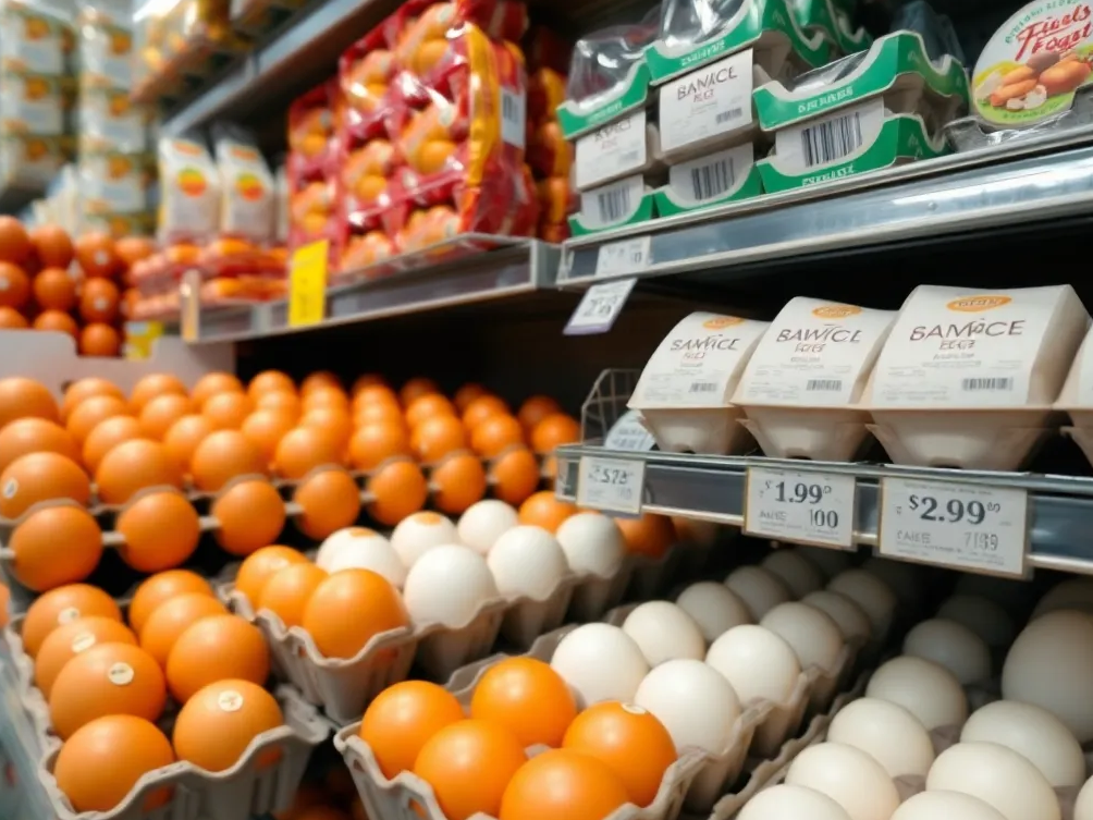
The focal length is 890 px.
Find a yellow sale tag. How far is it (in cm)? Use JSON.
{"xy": [308, 284], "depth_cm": 68.7}
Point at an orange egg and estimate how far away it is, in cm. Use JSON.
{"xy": [110, 761], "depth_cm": 38.3}
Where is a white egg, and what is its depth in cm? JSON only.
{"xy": [1001, 785], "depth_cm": 32.4}
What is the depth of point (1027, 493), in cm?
28.0
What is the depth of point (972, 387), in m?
0.298
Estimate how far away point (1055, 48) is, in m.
0.373
